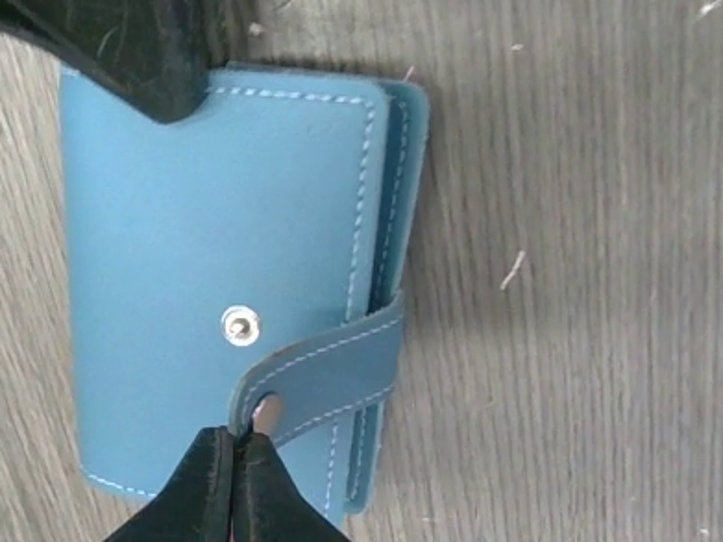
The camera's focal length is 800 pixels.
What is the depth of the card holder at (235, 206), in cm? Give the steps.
True size ≈ 7.4 cm
Opposite edges: (69, 266), (401, 306)
Size in the image = √((401 − 69)² + (306 − 266)²) = 334 px
Distance from the camera = focal length × true size ÷ size in the image = 800 × 7.4 ÷ 334 = 17.7 cm
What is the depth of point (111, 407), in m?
0.19
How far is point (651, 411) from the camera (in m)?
0.18
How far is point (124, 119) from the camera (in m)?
0.16
